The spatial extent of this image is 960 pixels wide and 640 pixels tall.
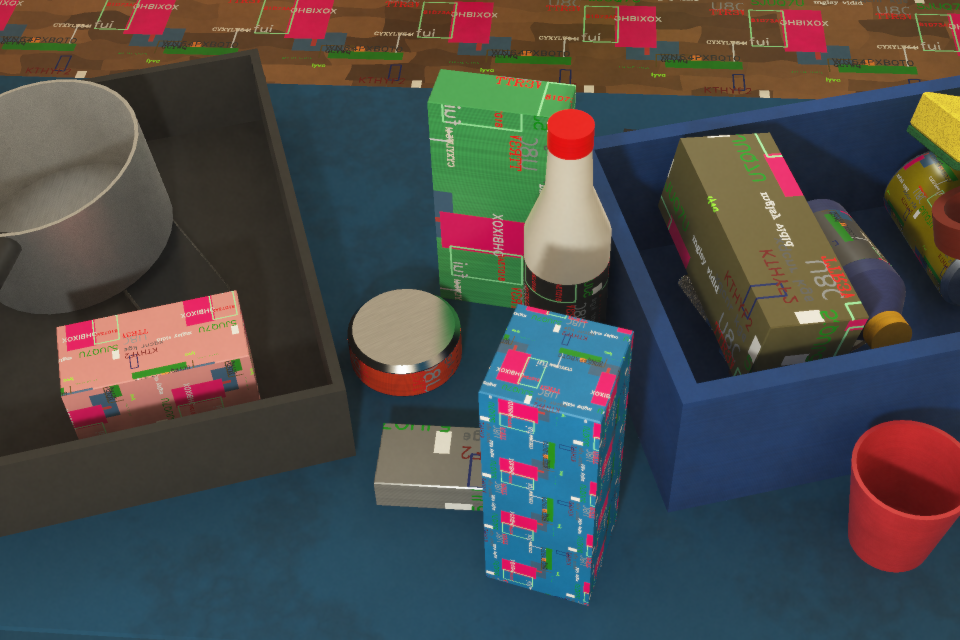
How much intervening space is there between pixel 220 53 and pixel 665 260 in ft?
5.878

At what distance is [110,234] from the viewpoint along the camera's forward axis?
101.2 centimetres

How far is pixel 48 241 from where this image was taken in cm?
98.4

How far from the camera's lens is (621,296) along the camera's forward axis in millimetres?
936

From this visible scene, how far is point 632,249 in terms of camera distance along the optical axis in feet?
3.026

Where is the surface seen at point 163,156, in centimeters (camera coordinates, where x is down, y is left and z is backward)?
(-14.5, 28.1, -118.0)

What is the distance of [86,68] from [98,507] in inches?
74.96

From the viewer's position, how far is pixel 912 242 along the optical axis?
1041 mm

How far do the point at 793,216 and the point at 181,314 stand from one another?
438 mm

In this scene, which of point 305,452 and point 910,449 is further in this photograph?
point 305,452

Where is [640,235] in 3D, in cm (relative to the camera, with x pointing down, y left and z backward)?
(-6.8, -12.9, -107.3)

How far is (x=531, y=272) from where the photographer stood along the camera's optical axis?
3.012 feet

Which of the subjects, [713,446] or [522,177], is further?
[522,177]

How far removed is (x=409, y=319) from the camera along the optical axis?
998mm

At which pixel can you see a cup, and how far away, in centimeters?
(904, 483), 89.8 centimeters

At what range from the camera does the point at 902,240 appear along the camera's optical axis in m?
1.086

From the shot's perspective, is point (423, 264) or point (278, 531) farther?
point (423, 264)

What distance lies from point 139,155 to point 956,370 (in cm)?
61.4
